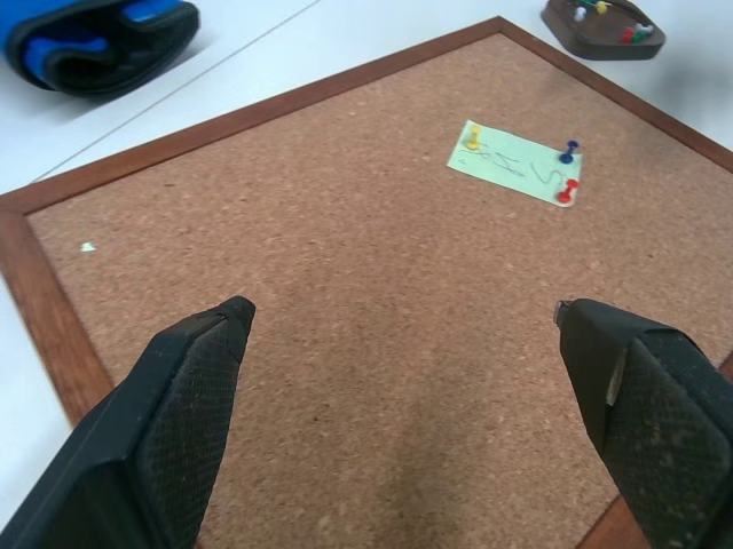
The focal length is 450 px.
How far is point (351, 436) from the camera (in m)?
0.171
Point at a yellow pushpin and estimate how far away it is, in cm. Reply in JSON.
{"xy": [472, 143], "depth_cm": 28.0}
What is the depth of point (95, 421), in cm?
6.2
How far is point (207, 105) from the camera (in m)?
0.294
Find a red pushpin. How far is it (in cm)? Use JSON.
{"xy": [566, 195], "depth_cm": 25.9}
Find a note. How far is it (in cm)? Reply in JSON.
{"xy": [520, 165], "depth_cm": 27.2}
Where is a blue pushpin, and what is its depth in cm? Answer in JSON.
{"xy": [566, 157], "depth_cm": 27.5}
